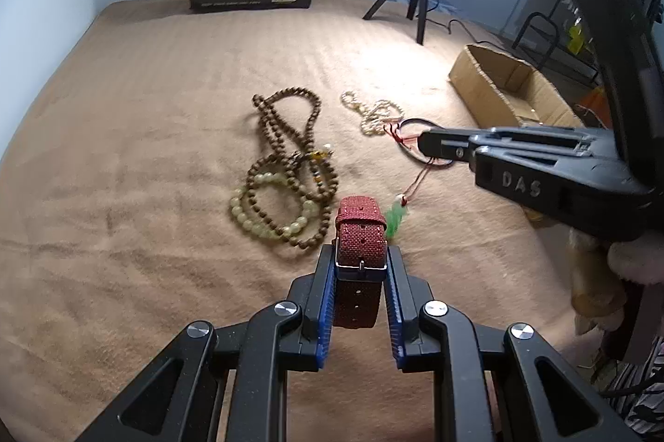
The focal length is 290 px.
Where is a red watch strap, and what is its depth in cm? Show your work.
Position in the image: (361, 224)
Edge pixels: (336, 261), (385, 262)
Size in the image = sqrt((385 - 336)^2 + (262 - 261)^2) = 49 px
True size: about 1.8 cm
Depth = focal length * true size / size in the image = 290 * 1.8 / 49 = 10.7 cm
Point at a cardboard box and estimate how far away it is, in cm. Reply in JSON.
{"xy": [528, 103], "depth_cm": 41.6}
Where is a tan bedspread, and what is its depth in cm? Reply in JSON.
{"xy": [167, 248], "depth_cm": 16.8}
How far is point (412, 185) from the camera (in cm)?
25.5
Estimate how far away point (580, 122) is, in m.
0.32
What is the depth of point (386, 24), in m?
0.49
